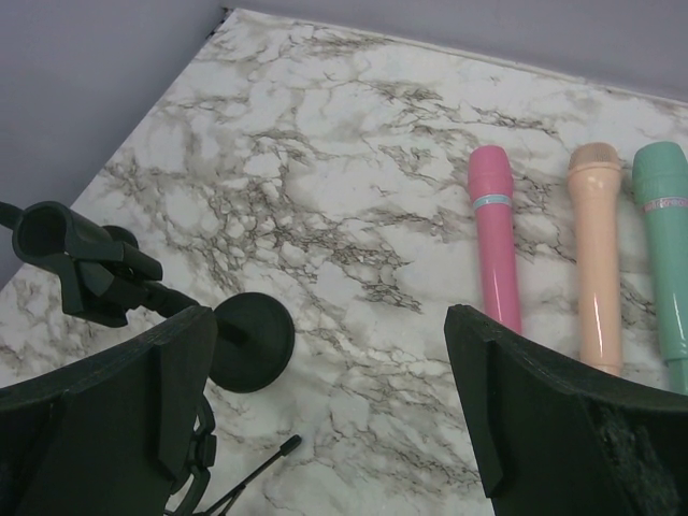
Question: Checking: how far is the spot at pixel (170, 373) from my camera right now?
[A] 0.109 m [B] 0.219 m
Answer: A

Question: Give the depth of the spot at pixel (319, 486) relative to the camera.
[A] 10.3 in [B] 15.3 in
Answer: B

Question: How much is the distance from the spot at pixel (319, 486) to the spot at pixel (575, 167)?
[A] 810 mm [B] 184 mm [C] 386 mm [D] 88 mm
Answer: C

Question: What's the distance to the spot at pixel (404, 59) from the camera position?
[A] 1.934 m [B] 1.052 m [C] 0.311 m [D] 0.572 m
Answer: D

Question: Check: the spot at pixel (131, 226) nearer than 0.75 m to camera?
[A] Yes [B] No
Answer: A

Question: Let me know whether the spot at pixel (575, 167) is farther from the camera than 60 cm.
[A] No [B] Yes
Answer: A

